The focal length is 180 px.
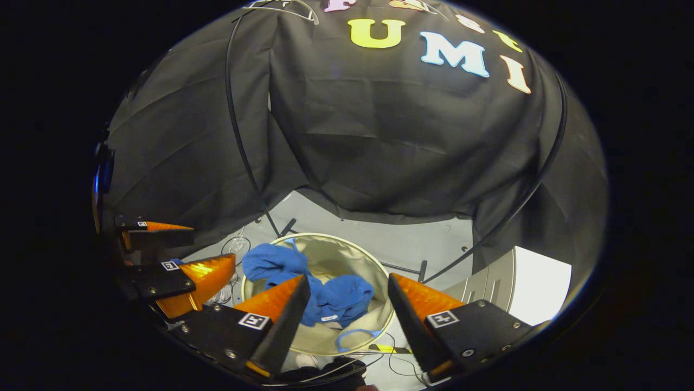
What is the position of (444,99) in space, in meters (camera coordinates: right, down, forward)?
(0.456, -0.537, 0.592)

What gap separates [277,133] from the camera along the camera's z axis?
93.4 cm

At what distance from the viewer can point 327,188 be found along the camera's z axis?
1.129 meters

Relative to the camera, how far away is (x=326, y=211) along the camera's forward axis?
4.023ft

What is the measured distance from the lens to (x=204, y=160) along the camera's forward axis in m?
0.649

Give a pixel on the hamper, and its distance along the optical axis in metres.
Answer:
(325, 237), 0.588 metres

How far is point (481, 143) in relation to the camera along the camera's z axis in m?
0.671

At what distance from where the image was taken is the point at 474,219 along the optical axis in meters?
1.067

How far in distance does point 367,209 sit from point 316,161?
0.508 metres

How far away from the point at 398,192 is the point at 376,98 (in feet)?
2.067

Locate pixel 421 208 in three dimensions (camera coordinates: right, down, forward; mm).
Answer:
(495, 67, 1097)

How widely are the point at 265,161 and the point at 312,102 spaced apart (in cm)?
48.9

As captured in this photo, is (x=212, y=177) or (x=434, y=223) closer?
(x=212, y=177)

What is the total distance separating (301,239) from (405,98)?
819 millimetres

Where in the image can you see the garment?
[338,299]

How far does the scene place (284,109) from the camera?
82.5cm

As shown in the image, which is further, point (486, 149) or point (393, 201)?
point (393, 201)

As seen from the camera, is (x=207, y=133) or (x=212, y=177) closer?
(x=207, y=133)

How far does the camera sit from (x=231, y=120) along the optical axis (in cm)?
43.8
